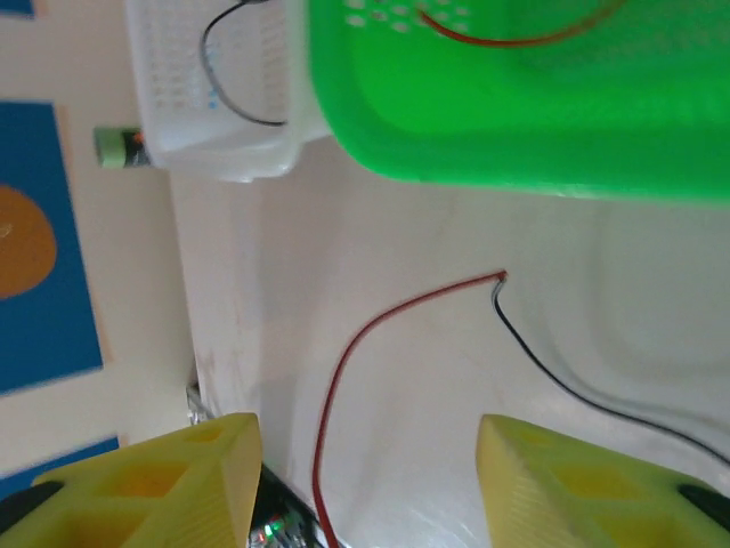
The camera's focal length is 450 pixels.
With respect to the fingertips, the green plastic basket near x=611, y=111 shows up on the right side of the frame.
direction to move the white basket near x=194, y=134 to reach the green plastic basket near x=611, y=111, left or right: right
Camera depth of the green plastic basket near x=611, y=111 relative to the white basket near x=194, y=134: closer.
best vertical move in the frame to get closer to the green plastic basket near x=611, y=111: up
